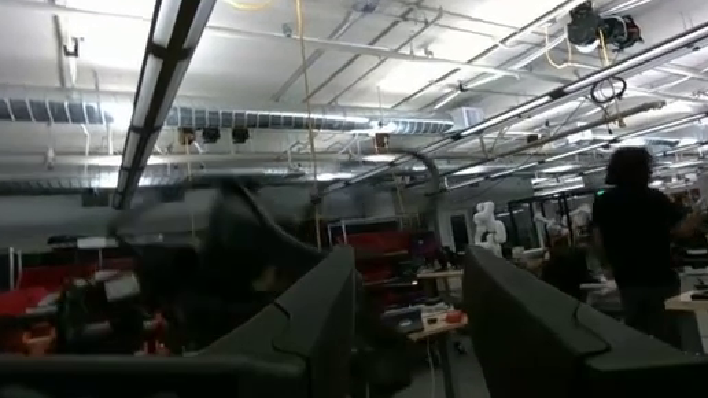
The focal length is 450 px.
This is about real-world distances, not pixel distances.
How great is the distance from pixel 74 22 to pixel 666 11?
4.71 metres

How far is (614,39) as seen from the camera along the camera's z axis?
385.5 centimetres

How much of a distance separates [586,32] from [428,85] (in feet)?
5.14

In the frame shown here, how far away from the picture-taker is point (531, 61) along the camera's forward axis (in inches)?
174.26

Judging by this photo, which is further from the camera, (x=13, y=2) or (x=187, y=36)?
(x=13, y=2)

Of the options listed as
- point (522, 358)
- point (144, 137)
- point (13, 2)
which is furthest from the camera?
point (144, 137)

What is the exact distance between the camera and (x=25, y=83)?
11.495 ft

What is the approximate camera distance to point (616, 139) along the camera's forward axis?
18.401 ft

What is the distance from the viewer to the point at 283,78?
13.372ft

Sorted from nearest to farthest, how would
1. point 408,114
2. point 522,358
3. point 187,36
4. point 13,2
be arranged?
1. point 522,358
2. point 187,36
3. point 13,2
4. point 408,114

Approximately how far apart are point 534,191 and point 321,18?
152.80 inches

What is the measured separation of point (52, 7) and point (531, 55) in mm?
3952

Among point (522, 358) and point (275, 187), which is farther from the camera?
point (275, 187)

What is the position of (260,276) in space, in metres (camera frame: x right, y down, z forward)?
(-0.075, 0.062, 0.356)

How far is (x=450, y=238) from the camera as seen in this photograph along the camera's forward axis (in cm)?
568.5

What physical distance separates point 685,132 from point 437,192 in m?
3.08

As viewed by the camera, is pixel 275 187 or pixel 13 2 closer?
pixel 13 2

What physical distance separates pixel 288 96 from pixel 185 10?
2784mm

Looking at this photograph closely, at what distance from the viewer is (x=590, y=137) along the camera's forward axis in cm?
570.7

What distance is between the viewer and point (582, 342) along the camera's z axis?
2.39 inches

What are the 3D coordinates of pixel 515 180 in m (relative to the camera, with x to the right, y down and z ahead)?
(2.161, -0.249, 5.865)

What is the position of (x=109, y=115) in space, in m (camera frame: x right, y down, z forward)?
(-1.963, -0.667, 3.564)

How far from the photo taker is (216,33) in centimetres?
316.5
